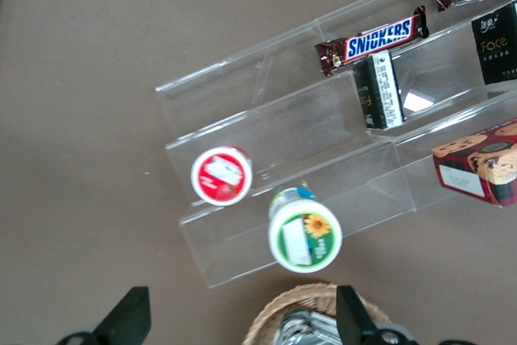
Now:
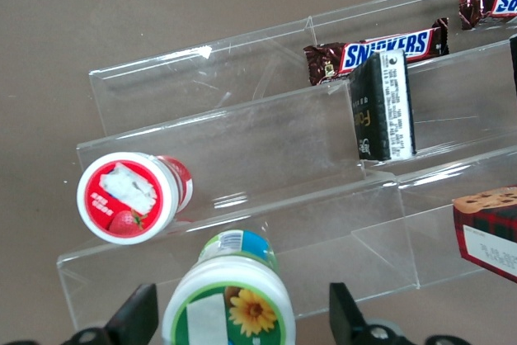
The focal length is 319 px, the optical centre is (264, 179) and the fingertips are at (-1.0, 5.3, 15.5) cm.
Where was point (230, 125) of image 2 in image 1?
[271, 116]
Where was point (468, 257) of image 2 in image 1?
[444, 185]
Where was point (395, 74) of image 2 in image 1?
[384, 68]
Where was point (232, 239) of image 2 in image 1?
[291, 193]
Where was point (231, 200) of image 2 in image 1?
[277, 169]
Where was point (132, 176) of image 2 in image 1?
[224, 162]
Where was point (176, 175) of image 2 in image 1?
[245, 158]
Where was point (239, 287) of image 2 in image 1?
[308, 213]
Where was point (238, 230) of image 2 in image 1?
[293, 188]
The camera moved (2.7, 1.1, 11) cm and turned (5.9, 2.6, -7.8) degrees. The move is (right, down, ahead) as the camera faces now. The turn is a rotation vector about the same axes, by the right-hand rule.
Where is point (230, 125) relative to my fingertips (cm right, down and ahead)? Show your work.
Match in image 1: (271, 116)
Lens distortion: small
Corrected for the turn = (271, 116) rotated by (-5.9, -2.6, 7.8) degrees = (263, 150)
Disparity in x = 263 - 230 = 33 px
Pixels from centre = 263 - 264 = -1 px
Depth = (focal length * move right - pixels from centre * move ahead) / disparity = (319 * 2.7 - (-1) * 11) / 33 = (861.3 - (-11)) / 33 = 872.3 / 33 = 26.4 cm
Right of the camera = (x - centre x) * depth / focal length = (230 - 264) * 26.4 / 319 = -2.8 cm
Down from the camera = (y - centre y) * depth / focal length = (125 - 179) * 26.4 / 319 = -4.5 cm
Offset = (right, down, depth) - fingertips = (-2.8, -4.5, 26.4) - (-1.0, 5.3, 15.5) = (-1.8, -9.8, 10.9) cm
If I closed now, would that point be between the fingertips? no
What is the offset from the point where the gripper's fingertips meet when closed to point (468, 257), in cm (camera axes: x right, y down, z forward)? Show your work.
Match in image 1: (444, 185)
Lens distortion: small
Corrected for the turn = (444, 185) rotated by (-5.9, -2.6, 7.8) degrees = (423, 241)
Disparity in x = 423 - 468 = -45 px
Pixels from centre = 423 - 264 = 159 px
Depth = (focal length * move right - pixels from centre * move ahead) / disparity = (319 * 2.7 - 159 * 11) / (-45) = (861.3 - 1749) / (-45) = -887.7 / (-45) = 19.7 cm
Right of the camera = (x - centre x) * depth / focal length = (468 - 264) * 19.7 / 319 = 12.6 cm
Down from the camera = (y - centre y) * depth / focal length = (257 - 179) * 19.7 / 319 = 4.8 cm
Offset = (right, down, depth) - fingertips = (12.6, 4.8, 19.7) - (-1.0, 5.3, 15.5) = (13.6, -0.5, 4.2) cm
If I closed now, would that point be between the fingertips? no
